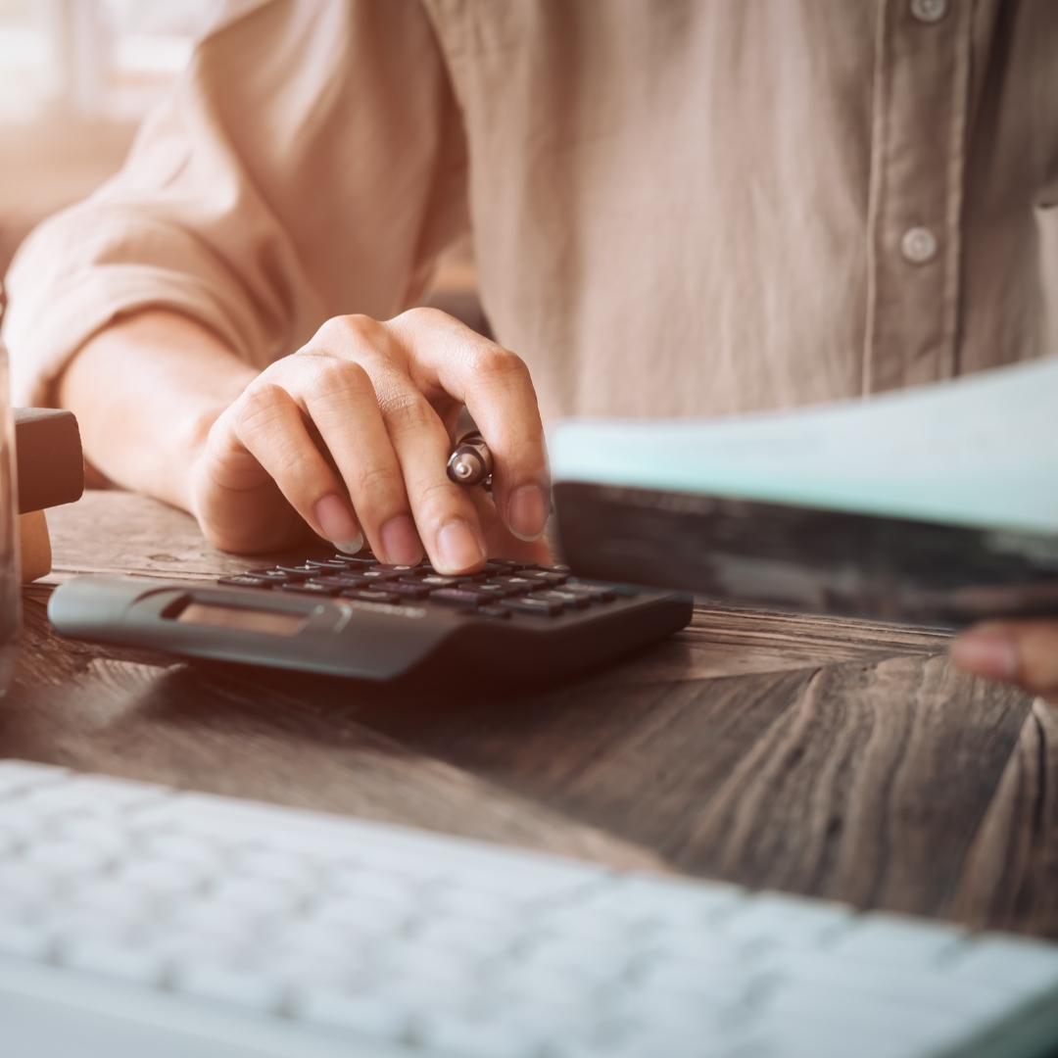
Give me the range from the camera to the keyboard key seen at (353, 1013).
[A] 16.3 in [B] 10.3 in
[B]
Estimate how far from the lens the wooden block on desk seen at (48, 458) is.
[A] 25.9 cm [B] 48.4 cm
[B]
